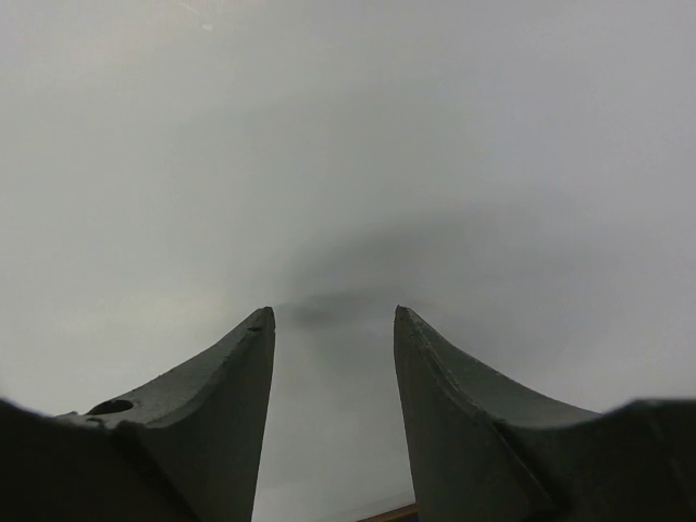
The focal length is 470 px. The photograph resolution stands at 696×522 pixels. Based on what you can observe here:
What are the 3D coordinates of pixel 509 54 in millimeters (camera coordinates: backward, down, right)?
(-160, -70, 55)

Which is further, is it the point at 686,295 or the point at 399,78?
the point at 686,295

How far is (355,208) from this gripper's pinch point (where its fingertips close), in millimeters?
39

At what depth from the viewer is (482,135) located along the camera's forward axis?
164mm

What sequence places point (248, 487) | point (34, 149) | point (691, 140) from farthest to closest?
point (691, 140), point (34, 149), point (248, 487)

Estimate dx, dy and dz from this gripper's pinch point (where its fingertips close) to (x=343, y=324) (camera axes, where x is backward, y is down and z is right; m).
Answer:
(-0.023, 0.006, 0.003)

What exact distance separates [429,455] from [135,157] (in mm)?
126

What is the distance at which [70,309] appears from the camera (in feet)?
0.527

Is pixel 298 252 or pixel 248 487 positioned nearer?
pixel 248 487

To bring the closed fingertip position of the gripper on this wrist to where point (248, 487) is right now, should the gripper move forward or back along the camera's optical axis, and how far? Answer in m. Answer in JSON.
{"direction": "back", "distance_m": 0.046}

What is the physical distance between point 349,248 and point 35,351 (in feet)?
0.385

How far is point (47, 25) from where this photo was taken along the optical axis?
0.464 ft

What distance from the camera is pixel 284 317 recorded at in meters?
0.169

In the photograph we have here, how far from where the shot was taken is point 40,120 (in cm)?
14.6

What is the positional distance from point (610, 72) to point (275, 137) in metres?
0.119

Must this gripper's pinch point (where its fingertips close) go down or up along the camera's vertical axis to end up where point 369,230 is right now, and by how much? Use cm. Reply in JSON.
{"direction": "up", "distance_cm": 2.9}

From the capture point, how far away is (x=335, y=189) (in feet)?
0.529

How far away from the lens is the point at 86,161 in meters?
0.150

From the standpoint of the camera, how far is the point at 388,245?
0.549ft

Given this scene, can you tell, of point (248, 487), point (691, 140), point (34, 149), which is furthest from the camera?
point (691, 140)

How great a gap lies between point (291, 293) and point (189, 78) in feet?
0.257

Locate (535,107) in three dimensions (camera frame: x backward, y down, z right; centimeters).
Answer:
(-16.4, -5.3, 6.5)

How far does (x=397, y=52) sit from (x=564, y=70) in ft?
0.194

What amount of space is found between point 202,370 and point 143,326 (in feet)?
0.281

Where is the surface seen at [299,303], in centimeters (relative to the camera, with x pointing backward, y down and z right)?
(-16.9, 1.5, -1.7)

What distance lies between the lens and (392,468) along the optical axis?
18.8 centimetres
